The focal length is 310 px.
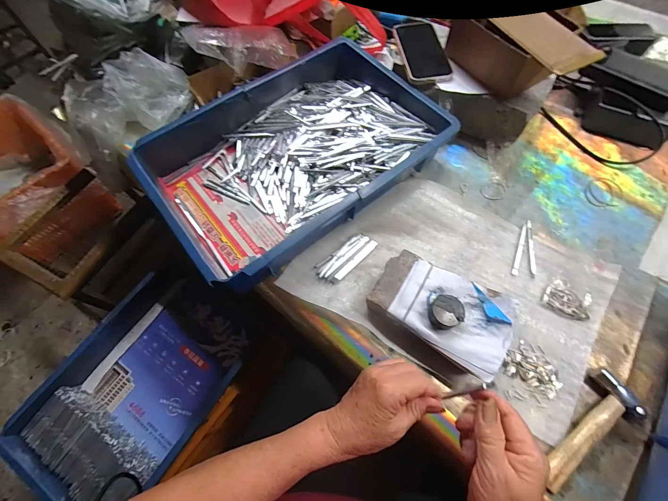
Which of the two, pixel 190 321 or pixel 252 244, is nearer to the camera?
pixel 252 244

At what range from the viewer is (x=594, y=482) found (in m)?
0.340

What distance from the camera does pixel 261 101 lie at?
523 millimetres

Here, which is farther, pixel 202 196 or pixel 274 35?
pixel 274 35

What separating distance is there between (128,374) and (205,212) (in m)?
0.411

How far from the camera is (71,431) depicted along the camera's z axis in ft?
1.769

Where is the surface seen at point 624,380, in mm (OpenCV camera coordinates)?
(357, 161, 378)

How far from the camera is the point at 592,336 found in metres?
0.405

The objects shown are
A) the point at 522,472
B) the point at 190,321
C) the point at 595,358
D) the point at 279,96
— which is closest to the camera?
the point at 522,472

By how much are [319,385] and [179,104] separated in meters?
0.556

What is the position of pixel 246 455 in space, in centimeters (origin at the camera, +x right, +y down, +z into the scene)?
(-8.2, 19.2, 28.8)

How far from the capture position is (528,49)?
409 mm

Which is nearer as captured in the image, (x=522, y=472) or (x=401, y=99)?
(x=522, y=472)

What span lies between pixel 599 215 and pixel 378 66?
1.398 feet

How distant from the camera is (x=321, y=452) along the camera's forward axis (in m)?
0.282

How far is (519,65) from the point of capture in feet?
1.398

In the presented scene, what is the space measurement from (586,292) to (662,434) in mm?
167

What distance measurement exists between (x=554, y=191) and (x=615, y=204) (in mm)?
91

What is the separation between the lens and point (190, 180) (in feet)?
1.662

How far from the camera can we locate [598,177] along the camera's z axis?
506mm

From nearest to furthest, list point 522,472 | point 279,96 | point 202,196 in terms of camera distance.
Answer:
point 522,472 → point 202,196 → point 279,96

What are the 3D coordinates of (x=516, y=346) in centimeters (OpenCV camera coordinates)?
(23.6, 12.5, 39.8)

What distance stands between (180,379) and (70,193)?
559 mm
